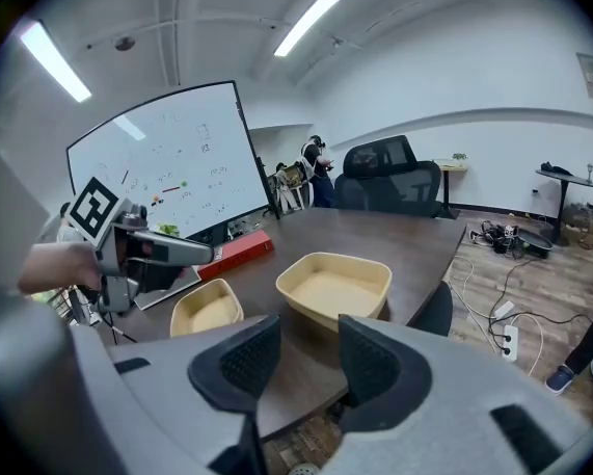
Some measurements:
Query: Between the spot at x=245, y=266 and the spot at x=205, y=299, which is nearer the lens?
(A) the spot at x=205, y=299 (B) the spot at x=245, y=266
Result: (A)
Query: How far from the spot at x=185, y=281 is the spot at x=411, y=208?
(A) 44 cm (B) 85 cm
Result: (B)
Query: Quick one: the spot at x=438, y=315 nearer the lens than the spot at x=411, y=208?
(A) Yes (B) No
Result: (A)
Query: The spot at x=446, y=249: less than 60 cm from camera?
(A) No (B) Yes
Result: (B)
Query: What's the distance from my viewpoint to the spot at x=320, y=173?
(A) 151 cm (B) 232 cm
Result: (B)
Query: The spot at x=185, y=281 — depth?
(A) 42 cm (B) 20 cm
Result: (A)
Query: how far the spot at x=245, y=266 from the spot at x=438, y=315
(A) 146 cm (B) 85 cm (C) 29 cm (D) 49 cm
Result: (D)
